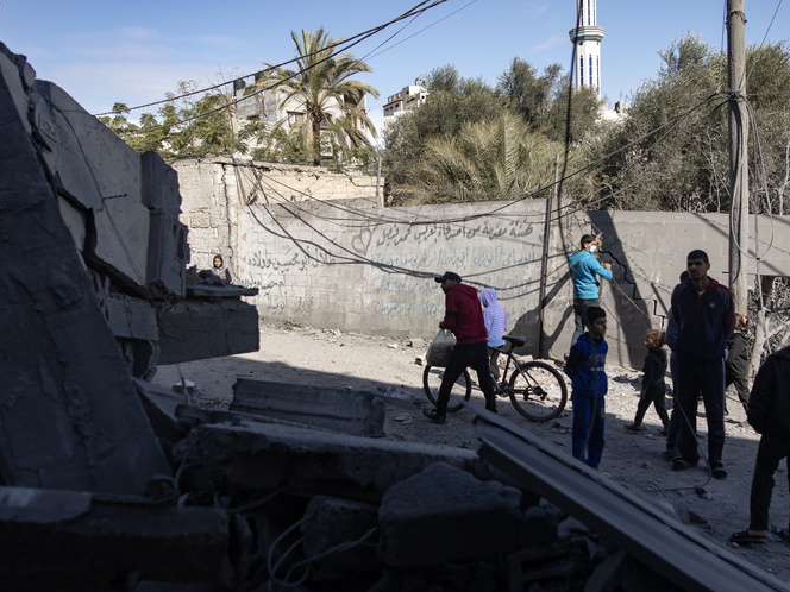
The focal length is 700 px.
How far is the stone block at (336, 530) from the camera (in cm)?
280.7
